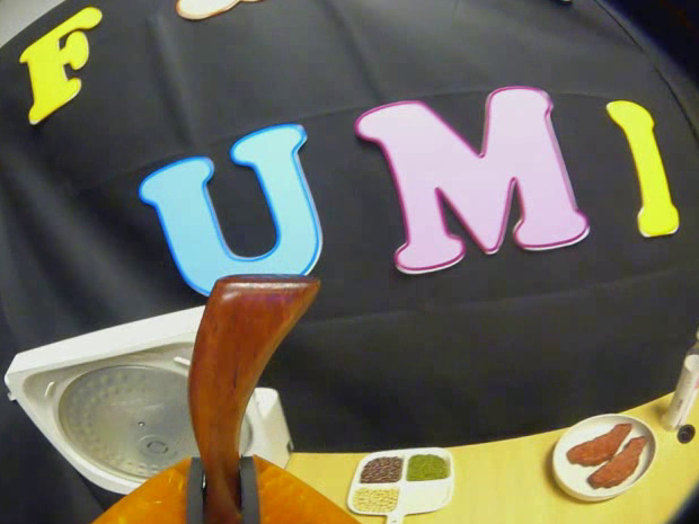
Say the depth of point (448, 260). About 60.1 cm from the camera.
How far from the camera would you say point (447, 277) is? Estimated at 60.7 cm.
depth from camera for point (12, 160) 56.3 cm.
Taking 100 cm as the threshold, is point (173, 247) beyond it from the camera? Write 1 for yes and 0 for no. 0
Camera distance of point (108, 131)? 59.3 cm from the camera.
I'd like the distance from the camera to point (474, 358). Its depth is about 62.2 cm.
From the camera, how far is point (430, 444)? Close to 66.3 cm.
